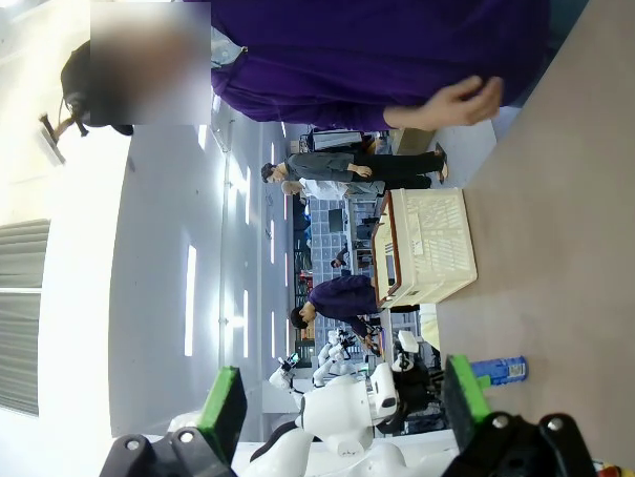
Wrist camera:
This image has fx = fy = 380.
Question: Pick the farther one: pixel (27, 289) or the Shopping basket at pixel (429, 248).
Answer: Probably pixel (27, 289).

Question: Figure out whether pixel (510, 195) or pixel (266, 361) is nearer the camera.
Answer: Pixel (510, 195) is nearer.

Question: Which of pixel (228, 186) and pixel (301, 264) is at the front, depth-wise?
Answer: Pixel (228, 186) is nearer.

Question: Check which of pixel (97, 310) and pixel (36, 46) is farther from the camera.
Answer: Pixel (36, 46) is farther.

